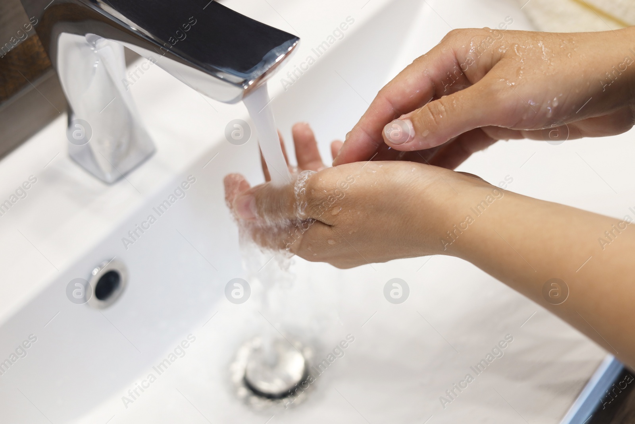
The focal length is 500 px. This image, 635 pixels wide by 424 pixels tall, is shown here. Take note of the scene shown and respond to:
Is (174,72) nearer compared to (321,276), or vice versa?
(174,72)

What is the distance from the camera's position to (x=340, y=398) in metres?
0.50

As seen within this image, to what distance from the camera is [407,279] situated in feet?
1.86

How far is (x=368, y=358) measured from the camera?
1.72 feet

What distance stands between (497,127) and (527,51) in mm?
122

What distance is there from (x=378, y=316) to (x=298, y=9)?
38 cm

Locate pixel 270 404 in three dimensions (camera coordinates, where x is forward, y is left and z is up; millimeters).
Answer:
(520, 49, -200)

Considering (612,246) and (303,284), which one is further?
(303,284)

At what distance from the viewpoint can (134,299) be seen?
0.50 meters

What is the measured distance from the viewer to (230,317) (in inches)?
22.7

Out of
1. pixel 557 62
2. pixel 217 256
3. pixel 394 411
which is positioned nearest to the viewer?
pixel 557 62

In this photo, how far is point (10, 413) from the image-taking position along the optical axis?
423mm

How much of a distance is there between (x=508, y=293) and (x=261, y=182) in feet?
1.02

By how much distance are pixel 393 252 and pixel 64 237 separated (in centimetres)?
30

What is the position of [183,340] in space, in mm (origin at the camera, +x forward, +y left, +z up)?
(558, 149, -143)

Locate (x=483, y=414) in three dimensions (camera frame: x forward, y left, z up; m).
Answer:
(0.44, -0.15, -0.18)

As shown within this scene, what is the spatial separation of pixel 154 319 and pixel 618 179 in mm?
538

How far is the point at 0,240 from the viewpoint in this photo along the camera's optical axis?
1.46 feet

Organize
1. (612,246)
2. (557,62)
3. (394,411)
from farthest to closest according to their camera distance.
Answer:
(394,411), (557,62), (612,246)

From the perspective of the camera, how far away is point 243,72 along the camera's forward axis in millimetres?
286

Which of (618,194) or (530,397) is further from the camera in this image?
(618,194)

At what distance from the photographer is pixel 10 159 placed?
49 cm

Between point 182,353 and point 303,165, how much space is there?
9.7 inches
